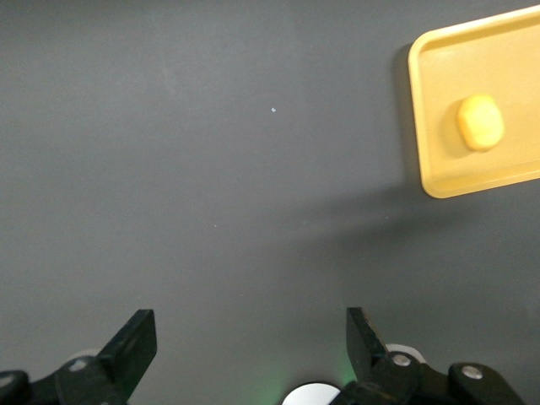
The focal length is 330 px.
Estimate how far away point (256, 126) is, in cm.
55.6
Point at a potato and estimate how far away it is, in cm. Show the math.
Position in the image: (481, 124)
Edges: (468, 98), (492, 146)
Apparent span = √((492 - 468)² + (146 - 98)²) = 54 px
Actual span ≈ 8.4 cm
Depth = focal length · actual span / apparent span = 330 · 8.4 / 54 = 51.3 cm
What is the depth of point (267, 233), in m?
0.602
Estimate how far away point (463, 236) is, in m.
0.603
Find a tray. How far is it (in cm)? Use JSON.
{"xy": [439, 161], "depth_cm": 56.5}
